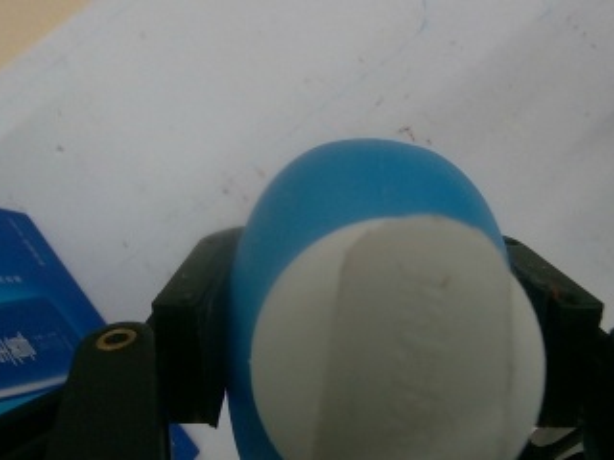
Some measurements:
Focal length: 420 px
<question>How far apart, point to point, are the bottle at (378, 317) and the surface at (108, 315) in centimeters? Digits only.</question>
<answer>33.4</answer>
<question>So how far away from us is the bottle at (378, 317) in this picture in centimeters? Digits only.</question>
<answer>5.9</answer>
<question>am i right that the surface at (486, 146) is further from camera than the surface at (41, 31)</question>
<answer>No.</answer>
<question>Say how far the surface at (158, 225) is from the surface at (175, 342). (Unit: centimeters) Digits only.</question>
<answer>28.8</answer>
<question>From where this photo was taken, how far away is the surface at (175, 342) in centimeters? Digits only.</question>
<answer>7.4</answer>
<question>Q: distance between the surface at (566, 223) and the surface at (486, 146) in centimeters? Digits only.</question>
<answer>8.6</answer>
